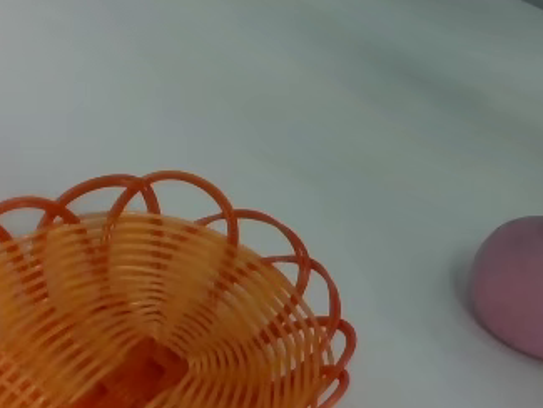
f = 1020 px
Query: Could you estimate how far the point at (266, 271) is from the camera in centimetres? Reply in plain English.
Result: By my estimate, the point at (266, 271) is 37 cm from the camera.
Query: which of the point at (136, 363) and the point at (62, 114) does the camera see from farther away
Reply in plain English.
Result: Between the point at (136, 363) and the point at (62, 114), the object deeper in the scene is the point at (62, 114).
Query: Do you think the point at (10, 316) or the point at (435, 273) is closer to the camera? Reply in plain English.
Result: Checking the point at (10, 316) against the point at (435, 273), the one with less depth is the point at (10, 316).
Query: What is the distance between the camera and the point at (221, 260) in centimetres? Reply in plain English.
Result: The z-distance from the camera to the point at (221, 260) is 37 cm.
